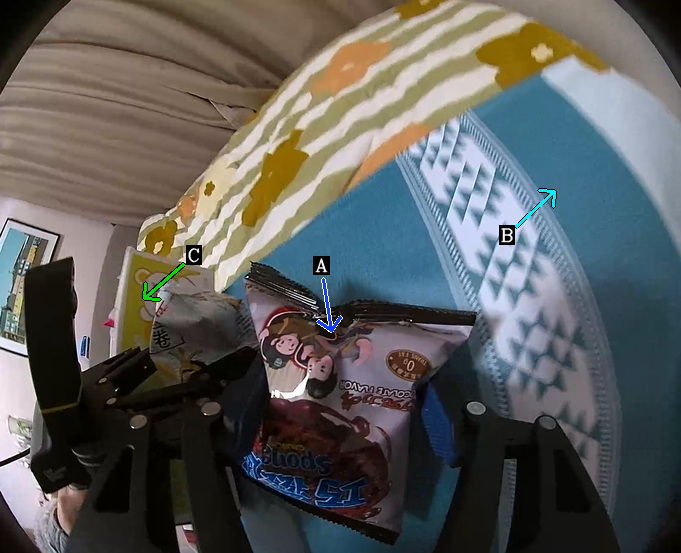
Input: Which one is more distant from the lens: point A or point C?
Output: point C
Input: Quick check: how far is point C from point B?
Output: 34.0 cm
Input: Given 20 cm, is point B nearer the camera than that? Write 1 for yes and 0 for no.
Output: 1
